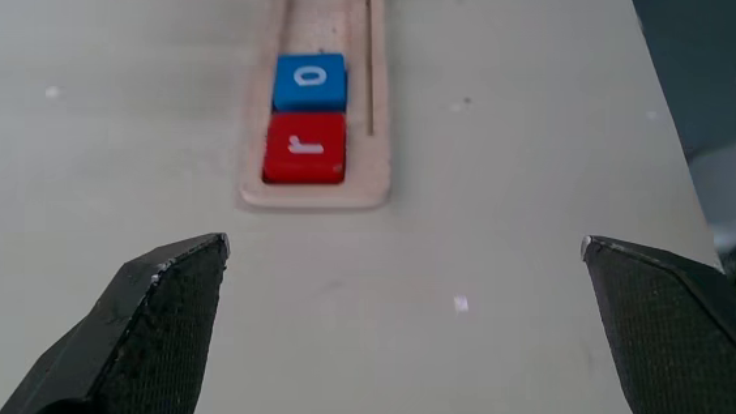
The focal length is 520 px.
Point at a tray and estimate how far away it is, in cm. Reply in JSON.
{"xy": [328, 3], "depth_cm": 25.9}
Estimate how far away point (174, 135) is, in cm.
21.3
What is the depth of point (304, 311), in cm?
17.0
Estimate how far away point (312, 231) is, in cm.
18.8
